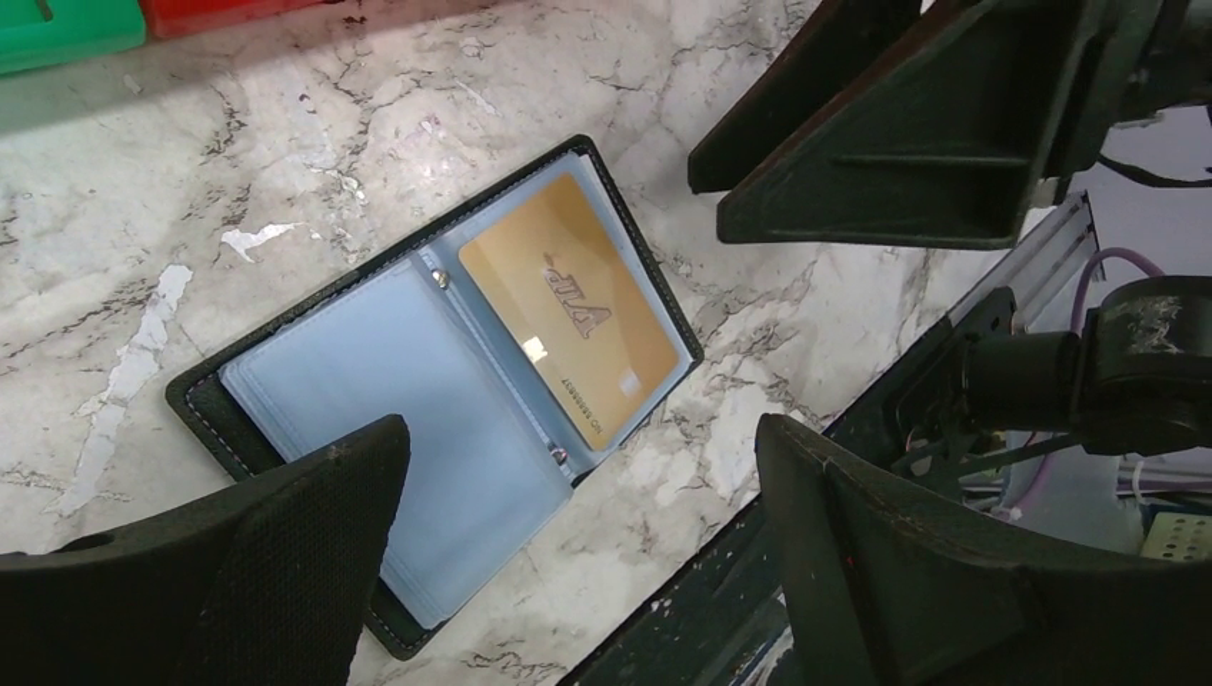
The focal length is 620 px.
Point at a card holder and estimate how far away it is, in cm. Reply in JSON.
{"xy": [398, 343], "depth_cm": 17.9}
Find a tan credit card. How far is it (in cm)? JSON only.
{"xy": [553, 277], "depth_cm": 21.2}
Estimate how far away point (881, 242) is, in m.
0.176
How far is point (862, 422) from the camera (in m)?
0.350
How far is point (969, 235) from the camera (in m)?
0.172
